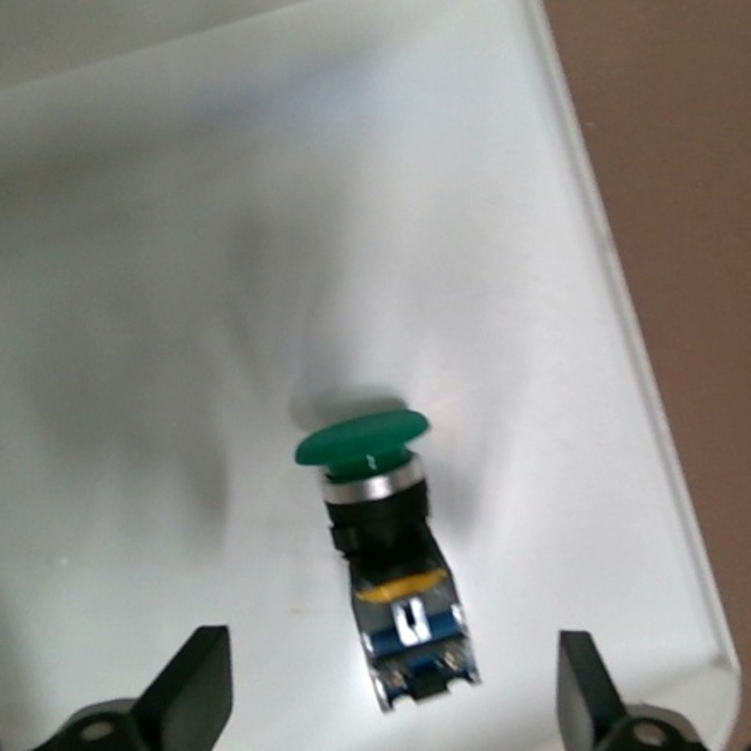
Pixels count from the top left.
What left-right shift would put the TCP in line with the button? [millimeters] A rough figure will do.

left by 7mm

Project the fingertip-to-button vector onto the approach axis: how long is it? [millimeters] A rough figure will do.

~43mm

